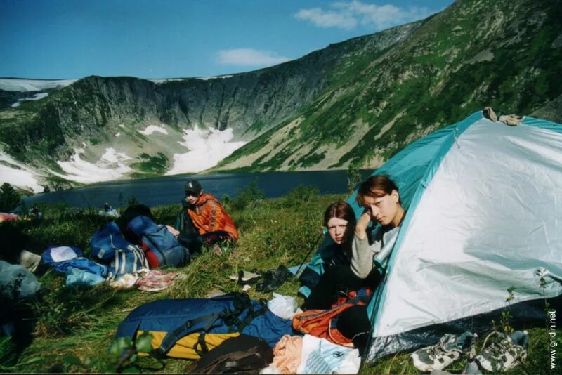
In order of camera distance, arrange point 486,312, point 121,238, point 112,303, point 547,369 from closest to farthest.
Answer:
1. point 547,369
2. point 486,312
3. point 112,303
4. point 121,238

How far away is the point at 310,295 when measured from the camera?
15.3 ft

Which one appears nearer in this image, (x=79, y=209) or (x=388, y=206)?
(x=388, y=206)

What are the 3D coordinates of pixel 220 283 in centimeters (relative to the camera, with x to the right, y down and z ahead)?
(-101, 160, 604)

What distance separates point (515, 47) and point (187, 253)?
9327cm

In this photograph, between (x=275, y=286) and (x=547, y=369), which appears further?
(x=275, y=286)

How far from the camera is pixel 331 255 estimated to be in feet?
18.2

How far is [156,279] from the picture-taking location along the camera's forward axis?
616 cm

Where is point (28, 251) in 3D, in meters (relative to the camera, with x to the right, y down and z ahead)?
(-4.56, 1.16, 6.51)

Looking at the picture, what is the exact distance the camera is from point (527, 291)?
3.84 metres

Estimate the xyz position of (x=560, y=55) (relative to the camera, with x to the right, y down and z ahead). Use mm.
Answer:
(53565, -25401, 69188)

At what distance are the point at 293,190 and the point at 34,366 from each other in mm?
18254

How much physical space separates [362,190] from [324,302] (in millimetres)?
1476

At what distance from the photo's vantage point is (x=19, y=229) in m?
8.45

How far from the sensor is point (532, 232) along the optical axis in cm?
405

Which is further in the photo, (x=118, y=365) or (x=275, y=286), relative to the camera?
(x=275, y=286)

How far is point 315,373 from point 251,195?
16501 millimetres

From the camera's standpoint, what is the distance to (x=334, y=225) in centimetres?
452

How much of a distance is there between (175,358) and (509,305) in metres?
3.67

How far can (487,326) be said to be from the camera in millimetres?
3846

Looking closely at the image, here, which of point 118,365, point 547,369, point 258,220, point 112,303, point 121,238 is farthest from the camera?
point 258,220

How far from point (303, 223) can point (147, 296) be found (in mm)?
3948

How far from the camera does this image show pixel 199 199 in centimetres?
761
